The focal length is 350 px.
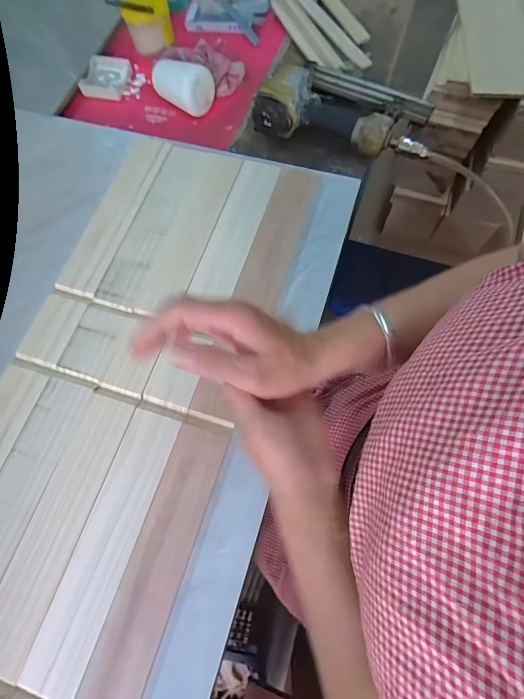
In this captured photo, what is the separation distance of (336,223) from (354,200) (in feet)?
0.16

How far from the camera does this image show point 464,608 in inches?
5.60

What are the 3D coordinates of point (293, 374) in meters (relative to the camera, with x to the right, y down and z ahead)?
(0.024, 0.019, 0.267)

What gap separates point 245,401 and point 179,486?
17.3 centimetres

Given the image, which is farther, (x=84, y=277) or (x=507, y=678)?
(x=84, y=277)

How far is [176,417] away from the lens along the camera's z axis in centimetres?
40.1

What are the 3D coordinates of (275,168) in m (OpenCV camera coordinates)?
(0.019, -0.261, 0.510)

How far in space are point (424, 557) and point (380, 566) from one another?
0.03 m

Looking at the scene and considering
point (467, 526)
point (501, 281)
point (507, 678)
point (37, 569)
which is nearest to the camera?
point (507, 678)

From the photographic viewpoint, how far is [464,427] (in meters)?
0.17

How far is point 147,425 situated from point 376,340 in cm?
26.1

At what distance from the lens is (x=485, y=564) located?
0.14 metres

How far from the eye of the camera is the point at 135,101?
62.2 centimetres

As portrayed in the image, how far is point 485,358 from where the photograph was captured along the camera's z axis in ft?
0.57

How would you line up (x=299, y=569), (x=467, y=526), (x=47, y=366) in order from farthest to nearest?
1. (x=47, y=366)
2. (x=299, y=569)
3. (x=467, y=526)

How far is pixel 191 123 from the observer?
58.0cm

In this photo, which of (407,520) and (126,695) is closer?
(407,520)

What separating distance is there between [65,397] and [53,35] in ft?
2.19

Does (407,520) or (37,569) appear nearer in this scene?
(407,520)

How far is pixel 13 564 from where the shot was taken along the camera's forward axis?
1.177 feet

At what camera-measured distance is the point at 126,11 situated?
0.60 m

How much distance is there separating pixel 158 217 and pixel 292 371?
1.137 feet

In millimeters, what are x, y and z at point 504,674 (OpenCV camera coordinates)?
(86, 116, 126)
